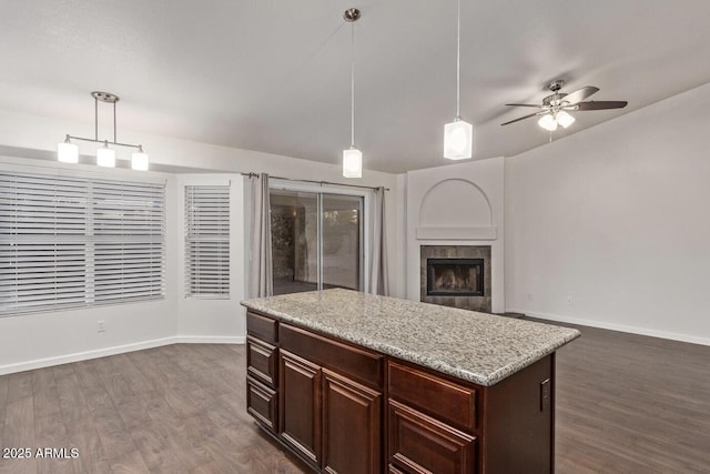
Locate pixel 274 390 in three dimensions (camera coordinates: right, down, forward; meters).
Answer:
(-0.52, 0.99, 2.36)

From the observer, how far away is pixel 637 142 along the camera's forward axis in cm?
496

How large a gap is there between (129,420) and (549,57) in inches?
173

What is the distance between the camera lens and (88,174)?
411 cm

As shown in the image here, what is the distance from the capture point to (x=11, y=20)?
203cm

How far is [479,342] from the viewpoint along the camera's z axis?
1.63m

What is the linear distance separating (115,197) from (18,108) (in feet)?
4.14

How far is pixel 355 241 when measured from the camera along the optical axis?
21.5ft

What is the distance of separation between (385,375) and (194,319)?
3855 millimetres

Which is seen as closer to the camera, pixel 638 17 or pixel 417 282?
pixel 638 17

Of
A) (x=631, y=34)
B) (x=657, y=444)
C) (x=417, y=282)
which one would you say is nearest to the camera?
(x=657, y=444)

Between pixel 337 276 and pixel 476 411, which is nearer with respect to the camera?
pixel 476 411

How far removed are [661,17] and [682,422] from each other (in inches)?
117

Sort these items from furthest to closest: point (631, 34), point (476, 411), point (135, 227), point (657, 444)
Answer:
1. point (135, 227)
2. point (631, 34)
3. point (657, 444)
4. point (476, 411)

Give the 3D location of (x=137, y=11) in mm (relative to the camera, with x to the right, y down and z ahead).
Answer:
(-1195, -1234, 2006)

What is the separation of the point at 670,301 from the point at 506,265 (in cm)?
217

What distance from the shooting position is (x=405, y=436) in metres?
1.57

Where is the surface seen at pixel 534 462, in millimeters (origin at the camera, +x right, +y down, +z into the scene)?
(786, 988, 1605)

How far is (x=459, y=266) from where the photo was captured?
6.47 meters

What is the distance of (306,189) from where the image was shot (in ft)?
18.5

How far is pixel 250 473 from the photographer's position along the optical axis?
84.8 inches

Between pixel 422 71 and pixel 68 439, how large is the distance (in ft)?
12.4

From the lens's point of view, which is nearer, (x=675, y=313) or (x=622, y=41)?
(x=622, y=41)
